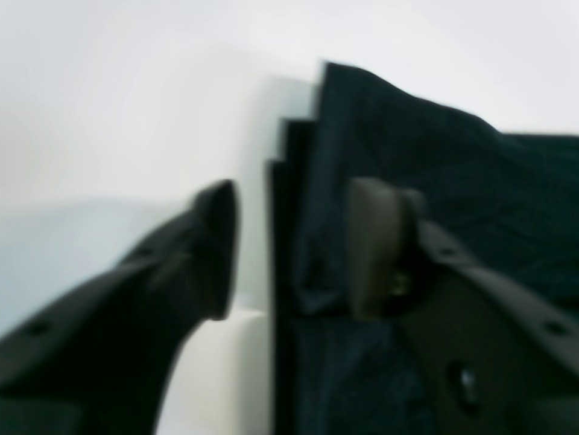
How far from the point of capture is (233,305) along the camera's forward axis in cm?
15.4

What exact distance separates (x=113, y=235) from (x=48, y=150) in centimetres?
4.6

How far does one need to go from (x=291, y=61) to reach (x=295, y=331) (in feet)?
0.420

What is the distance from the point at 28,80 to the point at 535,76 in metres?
0.258

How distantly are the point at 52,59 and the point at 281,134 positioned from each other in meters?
0.107

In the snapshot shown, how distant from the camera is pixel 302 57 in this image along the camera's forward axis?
16.3 cm

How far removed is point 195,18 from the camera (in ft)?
0.516

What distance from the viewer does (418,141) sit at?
0.152 m

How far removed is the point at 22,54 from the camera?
148 millimetres

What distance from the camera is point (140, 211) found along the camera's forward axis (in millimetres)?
150

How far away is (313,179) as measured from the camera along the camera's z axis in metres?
0.141

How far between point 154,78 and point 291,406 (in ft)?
0.536

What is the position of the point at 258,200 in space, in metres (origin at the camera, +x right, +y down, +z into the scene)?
(-0.014, -0.008, 0.154)

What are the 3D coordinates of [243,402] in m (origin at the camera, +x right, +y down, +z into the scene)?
(-0.021, 0.086, 0.152)

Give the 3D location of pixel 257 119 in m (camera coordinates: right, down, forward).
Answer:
(-0.015, -0.047, 0.158)

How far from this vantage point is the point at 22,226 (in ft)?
0.473

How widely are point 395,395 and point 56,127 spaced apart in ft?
0.625

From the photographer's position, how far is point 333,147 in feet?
0.468
